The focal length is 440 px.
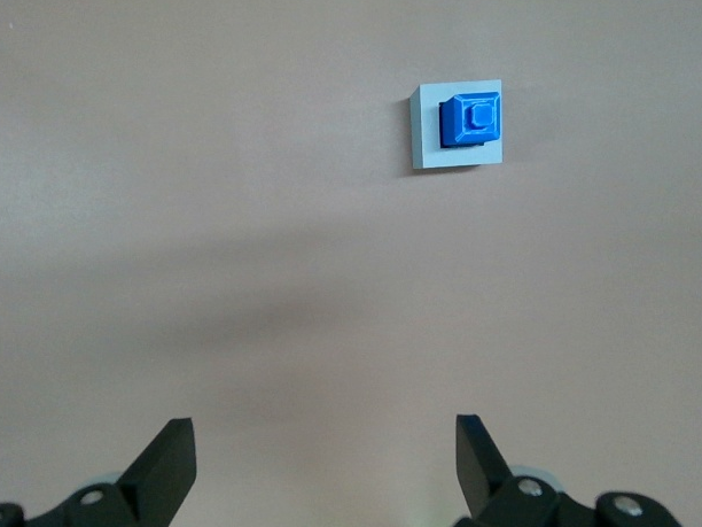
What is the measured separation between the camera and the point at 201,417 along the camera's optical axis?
620 millimetres

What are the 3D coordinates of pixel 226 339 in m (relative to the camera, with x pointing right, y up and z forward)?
(-0.169, -0.103, 0.602)

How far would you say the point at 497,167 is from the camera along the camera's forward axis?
569 mm

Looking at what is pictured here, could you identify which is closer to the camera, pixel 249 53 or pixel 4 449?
pixel 249 53

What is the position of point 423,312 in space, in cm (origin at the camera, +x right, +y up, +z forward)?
(9.9, -6.7, 59.9)

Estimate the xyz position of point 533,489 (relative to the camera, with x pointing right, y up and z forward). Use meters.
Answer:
(0.038, -0.047, 0.092)

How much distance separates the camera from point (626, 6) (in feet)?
1.768

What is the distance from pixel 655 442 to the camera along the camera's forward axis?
638 mm

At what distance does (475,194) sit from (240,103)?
0.322 meters

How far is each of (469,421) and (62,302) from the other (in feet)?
2.057

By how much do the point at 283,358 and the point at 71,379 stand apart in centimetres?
29.4

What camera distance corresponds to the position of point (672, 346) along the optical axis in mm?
613

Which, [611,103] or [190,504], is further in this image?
[190,504]

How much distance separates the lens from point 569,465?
641 millimetres

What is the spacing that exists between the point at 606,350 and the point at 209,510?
61.5 cm

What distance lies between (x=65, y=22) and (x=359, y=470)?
0.700 metres

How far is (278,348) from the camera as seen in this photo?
0.605 meters

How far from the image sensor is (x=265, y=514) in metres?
0.649

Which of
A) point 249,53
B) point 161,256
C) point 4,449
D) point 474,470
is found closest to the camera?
point 474,470

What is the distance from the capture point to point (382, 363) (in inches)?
24.03

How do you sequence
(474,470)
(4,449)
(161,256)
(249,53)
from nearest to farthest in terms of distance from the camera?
(474,470) < (249,53) < (161,256) < (4,449)

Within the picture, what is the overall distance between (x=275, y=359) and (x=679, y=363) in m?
0.571
